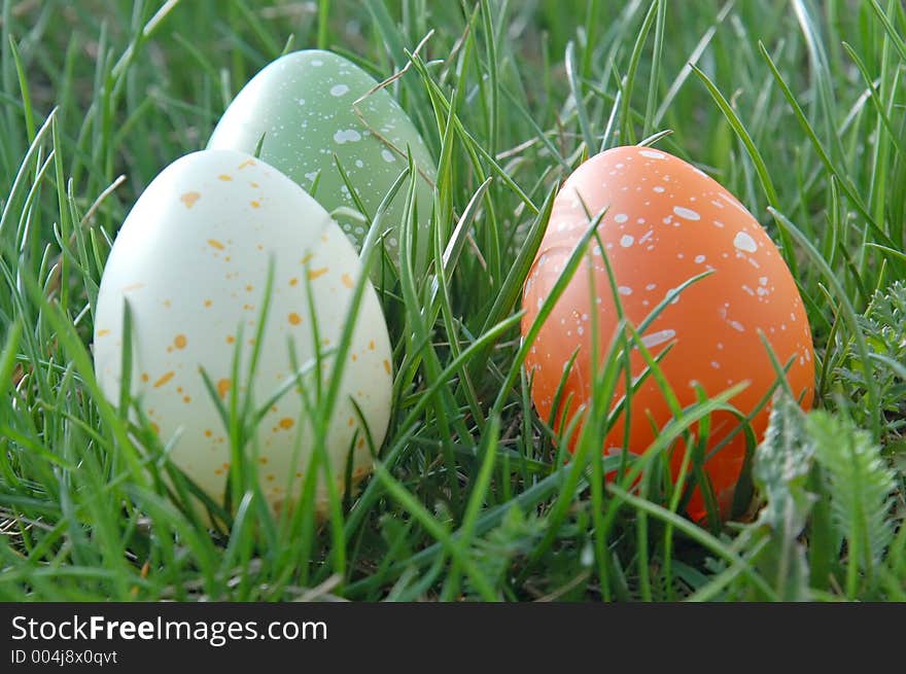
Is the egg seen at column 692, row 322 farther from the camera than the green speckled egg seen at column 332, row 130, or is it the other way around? As for the egg seen at column 692, row 322 and the green speckled egg seen at column 332, row 130, the farther away is the green speckled egg.
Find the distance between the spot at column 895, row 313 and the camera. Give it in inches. The spot at column 895, row 313 lies at roughly 9.4 inches from the camera.
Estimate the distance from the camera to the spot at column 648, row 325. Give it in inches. The z-distance from the camera to the spot at column 648, row 325 is 8.7 inches.
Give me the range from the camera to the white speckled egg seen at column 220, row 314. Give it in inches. Relative to the camera, the white speckled egg seen at column 220, row 314 sits at a depth of 8.3 inches.
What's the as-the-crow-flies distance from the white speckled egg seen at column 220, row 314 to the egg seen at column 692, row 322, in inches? Measured in 3D, the distance from the white speckled egg seen at column 220, row 314 to the egg seen at column 692, row 322 is 2.7 inches.
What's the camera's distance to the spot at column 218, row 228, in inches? The camera depth at the spot at column 218, row 228 is 8.5 inches.
